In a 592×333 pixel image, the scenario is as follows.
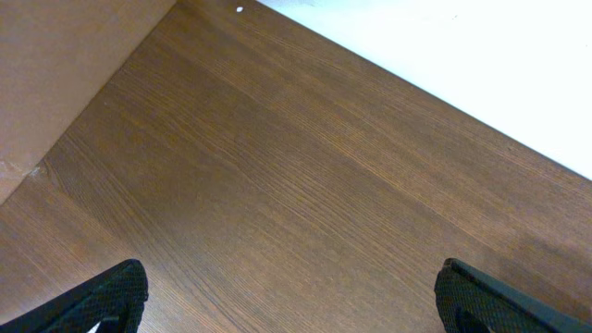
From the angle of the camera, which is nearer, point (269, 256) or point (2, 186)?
point (269, 256)

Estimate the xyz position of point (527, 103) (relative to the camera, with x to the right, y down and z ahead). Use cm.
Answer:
(27.7, -7.8, 35.7)

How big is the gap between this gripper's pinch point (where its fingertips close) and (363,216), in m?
0.327

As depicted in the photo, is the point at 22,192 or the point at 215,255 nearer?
the point at 215,255

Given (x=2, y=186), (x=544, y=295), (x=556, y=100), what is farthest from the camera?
(x=2, y=186)

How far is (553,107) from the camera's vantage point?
340 millimetres

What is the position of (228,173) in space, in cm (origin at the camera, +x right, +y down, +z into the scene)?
(-10.1, 0.8, 43.8)

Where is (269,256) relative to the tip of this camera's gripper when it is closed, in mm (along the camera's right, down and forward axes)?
(-36, 86, 309)

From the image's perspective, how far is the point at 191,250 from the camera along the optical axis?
0.414m

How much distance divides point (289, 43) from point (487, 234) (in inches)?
15.71

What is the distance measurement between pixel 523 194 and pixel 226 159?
0.413 m

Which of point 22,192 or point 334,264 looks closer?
point 334,264

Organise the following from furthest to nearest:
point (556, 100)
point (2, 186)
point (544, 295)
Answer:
point (2, 186)
point (544, 295)
point (556, 100)

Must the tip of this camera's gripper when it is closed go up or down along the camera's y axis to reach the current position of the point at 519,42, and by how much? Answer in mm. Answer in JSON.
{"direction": "up", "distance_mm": 159}

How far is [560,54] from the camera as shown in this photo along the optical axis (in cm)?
28.3

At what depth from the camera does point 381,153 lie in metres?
0.428

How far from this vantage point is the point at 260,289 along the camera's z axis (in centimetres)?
39.5

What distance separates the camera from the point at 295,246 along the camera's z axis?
1.328 ft

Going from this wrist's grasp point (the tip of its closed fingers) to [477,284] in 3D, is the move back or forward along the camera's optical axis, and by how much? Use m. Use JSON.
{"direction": "back", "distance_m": 0.020}

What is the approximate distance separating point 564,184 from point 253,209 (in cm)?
42.2

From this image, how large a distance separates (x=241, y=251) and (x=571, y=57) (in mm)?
418

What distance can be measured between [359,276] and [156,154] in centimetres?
34.2

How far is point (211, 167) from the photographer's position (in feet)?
1.450

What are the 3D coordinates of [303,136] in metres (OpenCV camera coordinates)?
(0.010, -0.046, 0.443)

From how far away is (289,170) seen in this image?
1.417ft

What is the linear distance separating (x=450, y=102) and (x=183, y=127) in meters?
0.401

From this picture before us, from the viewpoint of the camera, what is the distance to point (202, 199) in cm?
43.1
